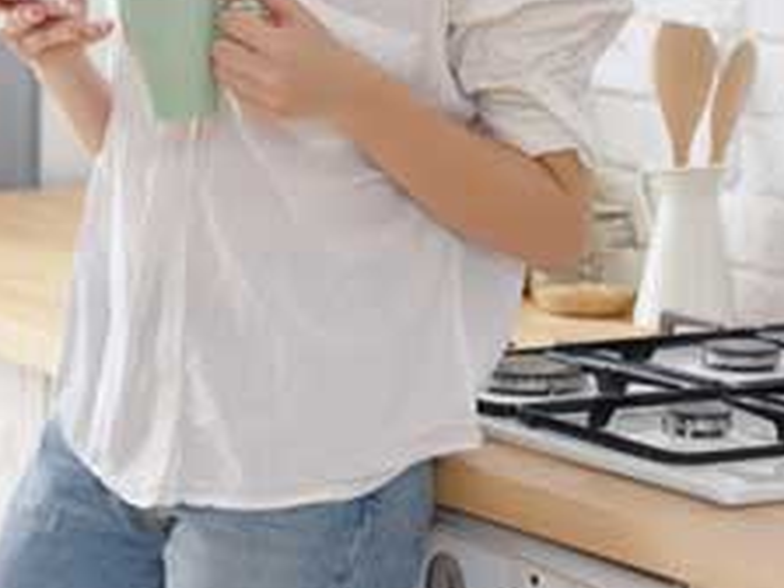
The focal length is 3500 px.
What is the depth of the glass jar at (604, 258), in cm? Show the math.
Endpoints: (600, 198), (600, 319)
Actual size ≈ 11.5 cm
Apparent size = 319 - 198 = 121 px
Depth = focal length · actual size / apparent size = 3500 · 11.5 / 121 = 332.6 cm
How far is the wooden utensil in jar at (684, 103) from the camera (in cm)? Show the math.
Endpoints: (697, 26), (671, 165)
Actual size ≈ 12.8 cm
Apparent size = √((697 - 671)² + (165 - 26)²) = 141 px
Depth = focal length · actual size / apparent size = 3500 · 12.8 / 141 = 317.7 cm
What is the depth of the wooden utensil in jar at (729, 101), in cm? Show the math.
Endpoints: (745, 37), (713, 166)
Actual size ≈ 12.0 cm
Apparent size = √((745 - 713)² + (166 - 37)²) = 133 px
Depth = focal length · actual size / apparent size = 3500 · 12.0 / 133 = 315.8 cm
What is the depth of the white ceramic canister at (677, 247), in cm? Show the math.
Endpoints: (673, 167), (684, 320)
Actual size ≈ 13.7 cm
Apparent size = √((684 - 673)² + (320 - 167)²) = 153 px
Depth = focal length · actual size / apparent size = 3500 · 13.7 / 153 = 313.4 cm
